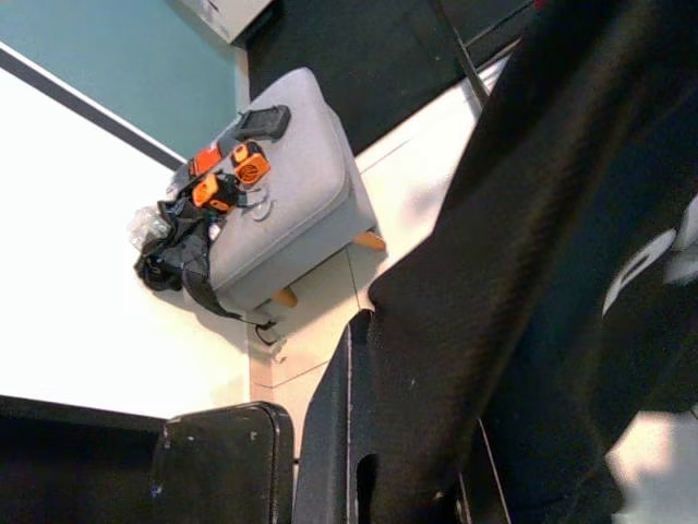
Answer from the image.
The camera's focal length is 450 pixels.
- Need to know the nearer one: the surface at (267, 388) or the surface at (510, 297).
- the surface at (510, 297)
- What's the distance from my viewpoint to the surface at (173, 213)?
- 1.132 meters
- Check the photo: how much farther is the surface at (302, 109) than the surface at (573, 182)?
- 1.032 meters
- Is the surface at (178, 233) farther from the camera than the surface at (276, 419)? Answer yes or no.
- yes
